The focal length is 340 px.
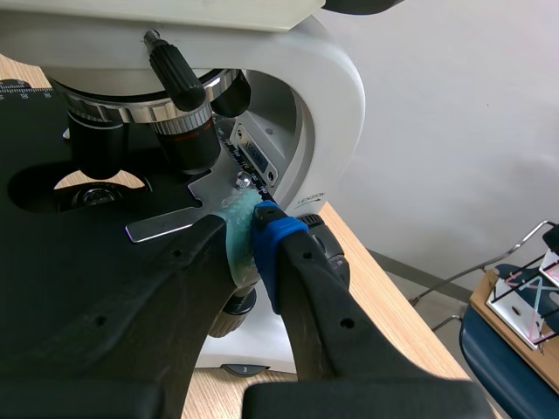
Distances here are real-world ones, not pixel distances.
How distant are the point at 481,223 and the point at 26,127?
4.512ft

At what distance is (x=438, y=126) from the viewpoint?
102.1cm

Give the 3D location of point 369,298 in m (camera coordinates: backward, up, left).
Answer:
(-0.415, -0.110, -0.102)

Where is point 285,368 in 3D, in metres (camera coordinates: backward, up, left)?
(-0.299, -0.142, 0.000)

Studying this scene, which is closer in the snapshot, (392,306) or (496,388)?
(392,306)

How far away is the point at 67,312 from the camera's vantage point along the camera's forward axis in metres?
0.115

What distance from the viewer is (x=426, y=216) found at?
1271 mm

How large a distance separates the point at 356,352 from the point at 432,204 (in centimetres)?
128.2

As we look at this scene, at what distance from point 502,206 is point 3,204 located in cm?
135.8

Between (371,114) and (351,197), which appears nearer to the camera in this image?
(371,114)

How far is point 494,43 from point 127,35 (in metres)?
1.008

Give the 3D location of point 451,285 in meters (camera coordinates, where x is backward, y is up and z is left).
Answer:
(-1.518, -0.346, -0.742)

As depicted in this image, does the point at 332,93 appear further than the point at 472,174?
No

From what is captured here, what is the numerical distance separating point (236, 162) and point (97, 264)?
92 millimetres

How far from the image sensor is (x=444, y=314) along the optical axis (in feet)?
4.871

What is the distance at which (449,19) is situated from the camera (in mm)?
816

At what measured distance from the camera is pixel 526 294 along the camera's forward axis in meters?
0.971

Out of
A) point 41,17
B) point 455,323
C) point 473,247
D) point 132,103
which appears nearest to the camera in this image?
point 41,17

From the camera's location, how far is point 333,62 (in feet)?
0.464

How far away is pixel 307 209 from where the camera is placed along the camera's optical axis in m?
0.233

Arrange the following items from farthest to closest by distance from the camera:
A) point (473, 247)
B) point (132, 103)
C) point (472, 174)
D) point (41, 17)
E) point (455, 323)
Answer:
point (473, 247) → point (472, 174) → point (455, 323) → point (132, 103) → point (41, 17)

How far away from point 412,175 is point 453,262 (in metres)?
0.501

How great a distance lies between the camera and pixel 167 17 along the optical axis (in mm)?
95
